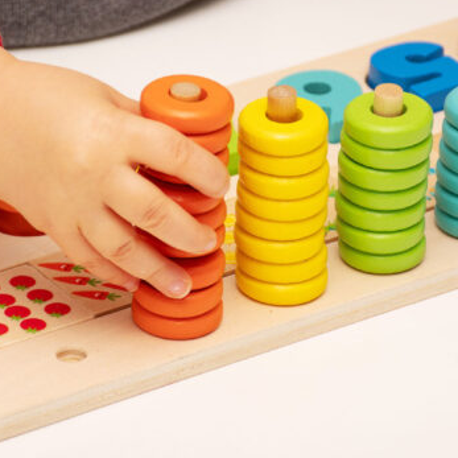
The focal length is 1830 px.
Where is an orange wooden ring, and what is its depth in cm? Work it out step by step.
Position in the image: (188, 111)
Edge pixels: (141, 99), (232, 111)
Span in pixels = √((232 − 141)² + (111 − 99)²) = 92 px
True span ≈ 2.7 cm
Distance = focal length × true span / span in pixels = 1830 × 2.7 / 92 = 53.7 cm
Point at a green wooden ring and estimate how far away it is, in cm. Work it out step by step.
Position in the image: (386, 156)
Edge pixels: (341, 148), (428, 156)
Span in pixels = √((428 − 341)² + (156 − 148)²) = 87 px
True span ≈ 2.7 cm
Distance = focal length × true span / span in pixels = 1830 × 2.7 / 87 = 56.8 cm
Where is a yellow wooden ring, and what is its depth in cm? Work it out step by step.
Position in the image: (283, 289)
Edge pixels: (238, 287), (325, 289)
Span in pixels = √((325 − 238)² + (289 − 287)²) = 87 px
True span ≈ 2.7 cm
Distance = focal length × true span / span in pixels = 1830 × 2.7 / 87 = 56.8 cm
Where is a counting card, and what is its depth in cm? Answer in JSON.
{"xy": [5, 308], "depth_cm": 56.8}
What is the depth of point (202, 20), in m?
0.754
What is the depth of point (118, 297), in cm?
57.6
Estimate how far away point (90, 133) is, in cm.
52.7
